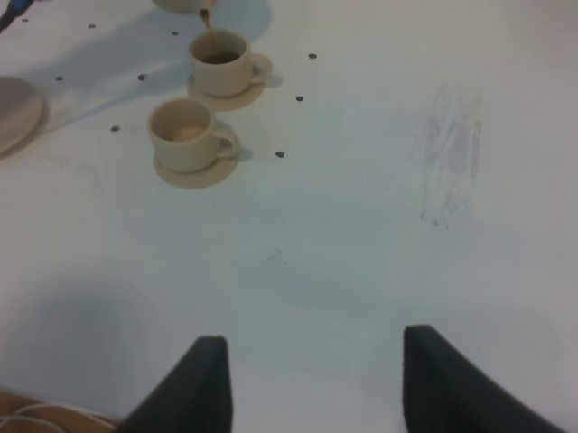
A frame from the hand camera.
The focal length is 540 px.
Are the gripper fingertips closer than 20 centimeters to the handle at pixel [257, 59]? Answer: No.
